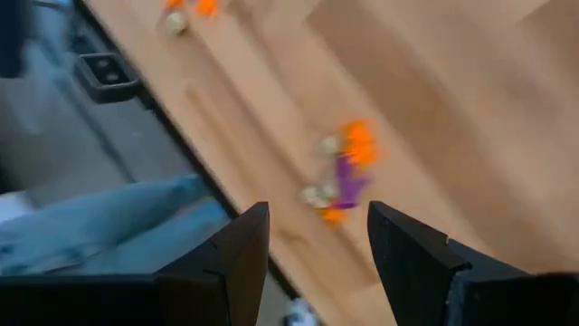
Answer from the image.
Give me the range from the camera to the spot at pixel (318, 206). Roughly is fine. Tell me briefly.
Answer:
Around 26 cm.
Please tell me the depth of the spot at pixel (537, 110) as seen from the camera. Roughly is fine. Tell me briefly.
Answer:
Looks like 18 cm.
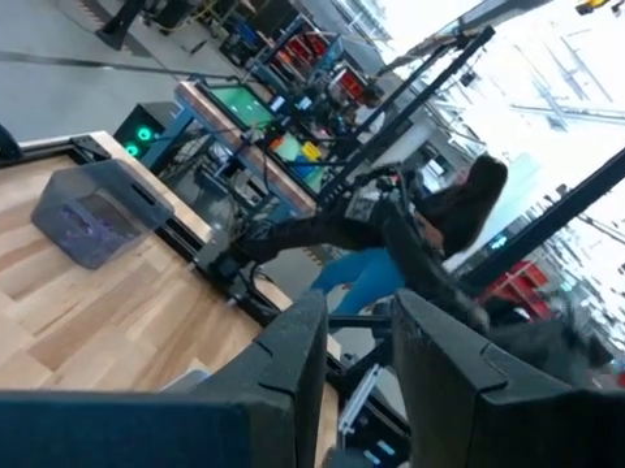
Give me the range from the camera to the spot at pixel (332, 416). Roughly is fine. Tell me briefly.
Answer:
Around 83 cm.
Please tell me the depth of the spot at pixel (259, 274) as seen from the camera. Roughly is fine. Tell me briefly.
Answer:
Looks like 101 cm.
